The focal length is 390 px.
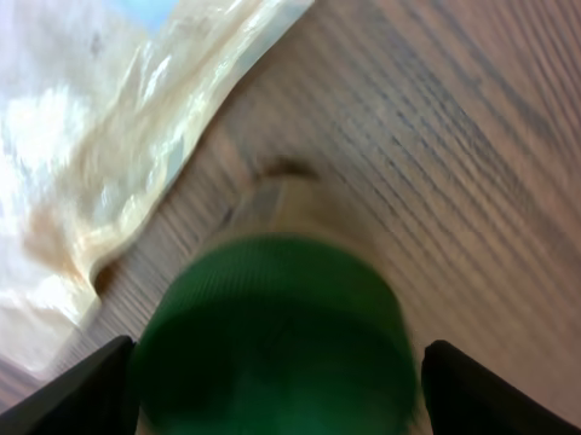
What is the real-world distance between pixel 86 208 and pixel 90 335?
8.8cm

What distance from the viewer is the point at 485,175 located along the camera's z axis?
18.7 centimetres

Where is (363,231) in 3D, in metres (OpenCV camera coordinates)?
(0.036, 0.007, 0.193)

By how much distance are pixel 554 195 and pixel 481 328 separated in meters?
0.079

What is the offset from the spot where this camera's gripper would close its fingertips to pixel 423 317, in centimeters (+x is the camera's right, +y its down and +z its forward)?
(7.0, 1.9, 11.4)

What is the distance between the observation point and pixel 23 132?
13.7 centimetres

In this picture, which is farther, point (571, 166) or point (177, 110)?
point (571, 166)

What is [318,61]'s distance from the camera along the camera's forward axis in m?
0.169

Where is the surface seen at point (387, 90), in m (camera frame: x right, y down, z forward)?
(0.043, -0.057, 0.174)

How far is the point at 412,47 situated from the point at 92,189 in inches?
5.68

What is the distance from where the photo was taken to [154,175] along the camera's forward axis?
15.4 cm

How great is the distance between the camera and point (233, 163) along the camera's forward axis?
181 mm

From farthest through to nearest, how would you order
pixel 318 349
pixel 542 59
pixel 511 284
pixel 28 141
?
pixel 511 284, pixel 542 59, pixel 28 141, pixel 318 349

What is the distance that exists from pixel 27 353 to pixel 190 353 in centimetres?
14.9

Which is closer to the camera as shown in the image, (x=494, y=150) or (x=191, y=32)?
(x=191, y=32)

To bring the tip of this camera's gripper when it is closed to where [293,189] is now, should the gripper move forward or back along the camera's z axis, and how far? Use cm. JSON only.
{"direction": "forward", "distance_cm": 8.8}

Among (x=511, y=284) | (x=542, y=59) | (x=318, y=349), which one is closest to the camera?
(x=318, y=349)

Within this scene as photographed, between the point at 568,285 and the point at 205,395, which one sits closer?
the point at 205,395

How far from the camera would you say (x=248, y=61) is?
144 mm

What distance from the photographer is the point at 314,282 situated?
85 millimetres

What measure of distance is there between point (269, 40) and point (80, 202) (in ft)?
0.309

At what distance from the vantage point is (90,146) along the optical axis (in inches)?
5.65

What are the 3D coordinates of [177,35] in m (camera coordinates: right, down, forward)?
(-0.040, -0.065, 0.140)

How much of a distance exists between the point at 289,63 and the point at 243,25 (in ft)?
0.109

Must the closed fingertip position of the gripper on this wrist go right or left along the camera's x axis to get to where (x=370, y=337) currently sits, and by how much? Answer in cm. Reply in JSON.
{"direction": "right", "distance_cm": 1.7}

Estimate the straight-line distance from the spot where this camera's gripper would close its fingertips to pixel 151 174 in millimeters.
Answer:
95

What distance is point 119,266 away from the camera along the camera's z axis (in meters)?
0.195
